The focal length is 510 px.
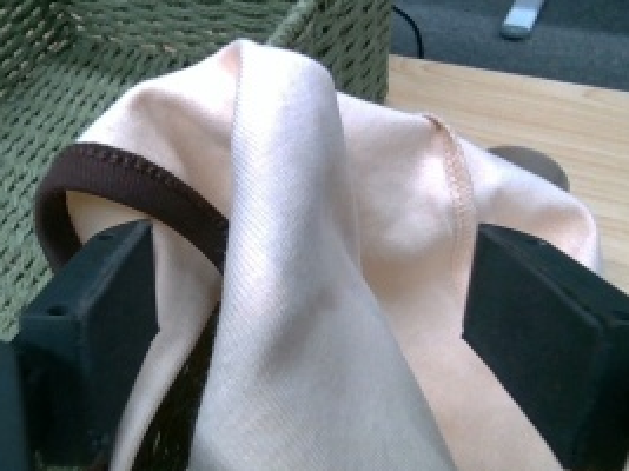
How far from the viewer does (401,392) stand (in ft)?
0.262

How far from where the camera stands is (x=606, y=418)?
74mm

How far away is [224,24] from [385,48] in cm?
10.4

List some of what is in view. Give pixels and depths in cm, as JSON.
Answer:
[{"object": "brown strap", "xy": [130, 191], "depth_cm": 9.2}, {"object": "pink cloth bag", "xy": [321, 281], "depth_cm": 8.2}]

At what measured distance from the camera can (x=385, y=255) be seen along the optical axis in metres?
0.166

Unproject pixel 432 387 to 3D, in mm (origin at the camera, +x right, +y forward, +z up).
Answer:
(36, 163, -47)

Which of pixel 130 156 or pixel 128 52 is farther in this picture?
pixel 128 52

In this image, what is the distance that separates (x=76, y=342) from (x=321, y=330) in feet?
0.115

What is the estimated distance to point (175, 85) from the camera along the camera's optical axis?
9.4 centimetres

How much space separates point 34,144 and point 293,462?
0.322m

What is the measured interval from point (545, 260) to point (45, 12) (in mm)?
385

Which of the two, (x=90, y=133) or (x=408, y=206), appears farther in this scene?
(x=408, y=206)

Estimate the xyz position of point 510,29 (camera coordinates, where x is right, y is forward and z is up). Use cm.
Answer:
(48.4, 130.7, 51.4)

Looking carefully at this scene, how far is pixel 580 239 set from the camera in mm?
179

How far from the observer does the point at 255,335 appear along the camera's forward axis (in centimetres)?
6.5

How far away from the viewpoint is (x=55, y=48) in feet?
1.196

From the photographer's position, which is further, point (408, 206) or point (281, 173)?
point (408, 206)

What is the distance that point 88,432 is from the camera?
0.067m
